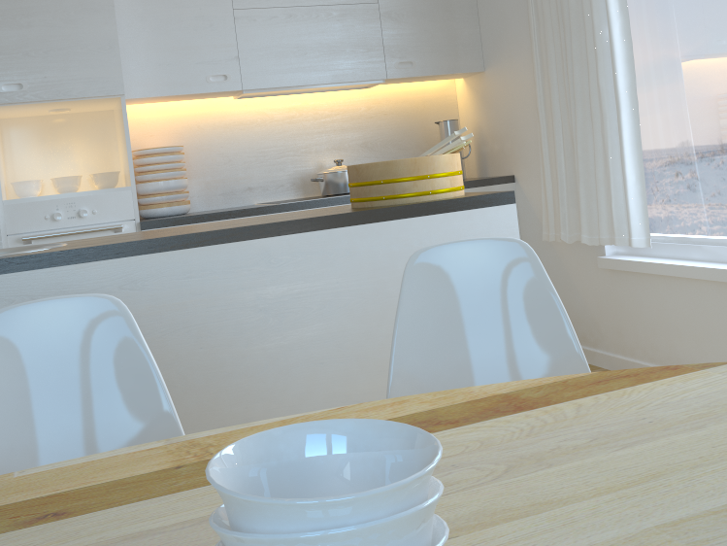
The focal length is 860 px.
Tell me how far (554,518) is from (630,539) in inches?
3.1

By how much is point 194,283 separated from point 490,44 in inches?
115

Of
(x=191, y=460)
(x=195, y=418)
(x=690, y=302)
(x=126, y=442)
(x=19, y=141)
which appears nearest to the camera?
(x=191, y=460)

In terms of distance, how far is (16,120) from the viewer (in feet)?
14.2

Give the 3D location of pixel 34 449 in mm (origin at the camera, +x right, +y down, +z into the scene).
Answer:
(-569, 302, 1529)

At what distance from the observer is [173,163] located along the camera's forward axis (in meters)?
4.37

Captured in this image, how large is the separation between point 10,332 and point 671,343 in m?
2.88

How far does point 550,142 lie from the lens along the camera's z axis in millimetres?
4146

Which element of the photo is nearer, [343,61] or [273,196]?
[343,61]

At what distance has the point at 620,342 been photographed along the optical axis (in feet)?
13.2

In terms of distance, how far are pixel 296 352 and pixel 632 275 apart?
197 cm

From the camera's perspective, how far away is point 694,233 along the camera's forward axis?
3.55 m

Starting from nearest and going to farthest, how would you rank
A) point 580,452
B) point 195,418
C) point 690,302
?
point 580,452 < point 195,418 < point 690,302

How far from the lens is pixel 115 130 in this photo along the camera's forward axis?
450 cm

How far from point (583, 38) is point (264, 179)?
195 cm

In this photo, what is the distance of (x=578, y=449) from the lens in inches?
38.7

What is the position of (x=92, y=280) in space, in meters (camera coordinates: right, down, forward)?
(-0.70, 0.02, 2.25)

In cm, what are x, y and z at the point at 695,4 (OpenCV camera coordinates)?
(131, -106, 330)

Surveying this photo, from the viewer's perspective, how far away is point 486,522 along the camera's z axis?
82 centimetres

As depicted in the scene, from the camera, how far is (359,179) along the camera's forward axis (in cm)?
270

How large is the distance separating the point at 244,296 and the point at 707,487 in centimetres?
169

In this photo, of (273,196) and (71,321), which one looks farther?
(273,196)

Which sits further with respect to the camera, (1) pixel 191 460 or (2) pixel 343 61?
(2) pixel 343 61
